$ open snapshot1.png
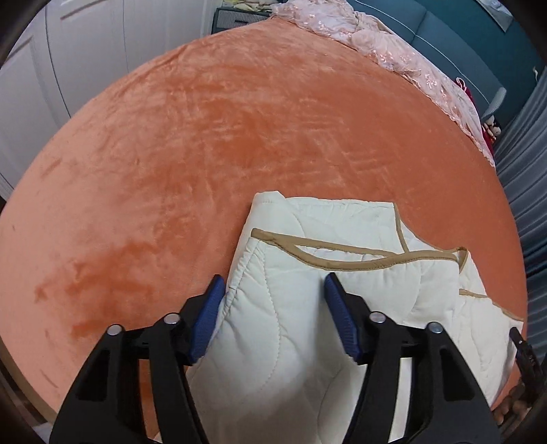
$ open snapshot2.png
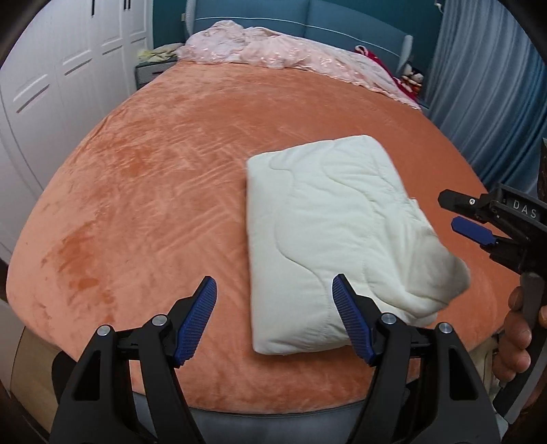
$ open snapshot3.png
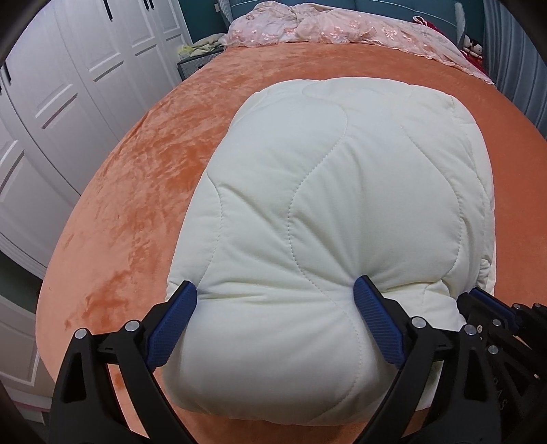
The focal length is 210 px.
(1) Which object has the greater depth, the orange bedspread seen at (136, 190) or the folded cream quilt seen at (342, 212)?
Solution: orange bedspread
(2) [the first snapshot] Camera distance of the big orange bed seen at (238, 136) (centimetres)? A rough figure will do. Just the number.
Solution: 25
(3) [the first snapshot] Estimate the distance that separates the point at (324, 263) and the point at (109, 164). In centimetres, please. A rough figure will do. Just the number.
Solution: 25
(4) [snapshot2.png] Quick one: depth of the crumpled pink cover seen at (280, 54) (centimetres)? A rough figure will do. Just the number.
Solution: 99
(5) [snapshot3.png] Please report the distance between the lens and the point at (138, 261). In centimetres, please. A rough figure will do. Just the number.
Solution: 21
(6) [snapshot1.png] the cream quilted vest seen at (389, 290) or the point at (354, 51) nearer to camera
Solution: cream quilted vest seen at (389, 290)
